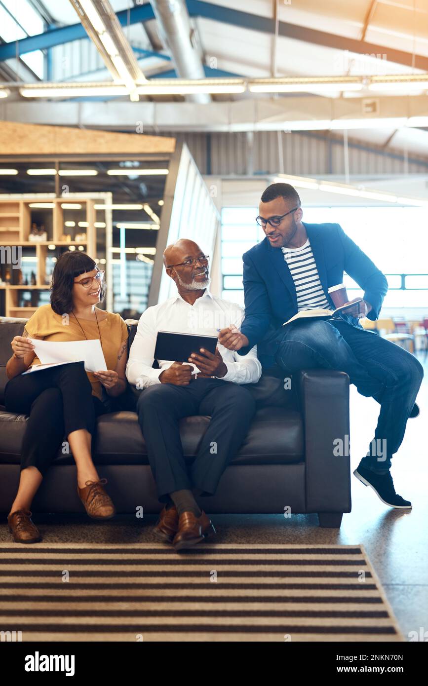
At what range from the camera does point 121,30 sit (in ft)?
16.7

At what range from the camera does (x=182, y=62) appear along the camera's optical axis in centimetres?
806

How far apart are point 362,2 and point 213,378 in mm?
6588

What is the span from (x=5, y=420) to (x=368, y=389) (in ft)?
5.11

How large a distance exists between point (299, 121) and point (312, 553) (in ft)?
25.8

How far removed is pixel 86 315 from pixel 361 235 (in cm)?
1230

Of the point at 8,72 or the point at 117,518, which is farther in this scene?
the point at 8,72

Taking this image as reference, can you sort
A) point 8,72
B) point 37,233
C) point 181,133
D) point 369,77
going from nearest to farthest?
1. point 369,77
2. point 37,233
3. point 8,72
4. point 181,133

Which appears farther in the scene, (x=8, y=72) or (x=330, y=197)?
(x=330, y=197)

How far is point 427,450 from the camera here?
3859mm

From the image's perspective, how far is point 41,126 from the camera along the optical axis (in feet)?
24.0

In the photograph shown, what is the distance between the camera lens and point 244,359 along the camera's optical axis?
262 cm

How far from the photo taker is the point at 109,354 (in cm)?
265

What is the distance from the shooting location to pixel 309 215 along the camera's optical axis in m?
14.1

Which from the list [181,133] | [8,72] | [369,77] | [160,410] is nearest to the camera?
[160,410]

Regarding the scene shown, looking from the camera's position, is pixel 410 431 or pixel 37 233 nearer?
pixel 410 431

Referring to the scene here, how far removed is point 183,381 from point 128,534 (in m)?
0.63

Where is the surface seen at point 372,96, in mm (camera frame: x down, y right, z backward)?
(-3444, 2225, -8375)

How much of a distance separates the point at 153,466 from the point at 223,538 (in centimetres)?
40

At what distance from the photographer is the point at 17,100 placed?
30.7 ft

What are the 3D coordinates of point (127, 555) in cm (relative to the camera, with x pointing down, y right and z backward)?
(73, -30, -206)

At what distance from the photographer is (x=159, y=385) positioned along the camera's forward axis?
7.86 ft

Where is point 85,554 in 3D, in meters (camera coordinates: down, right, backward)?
(0.73, -0.44, -2.07)
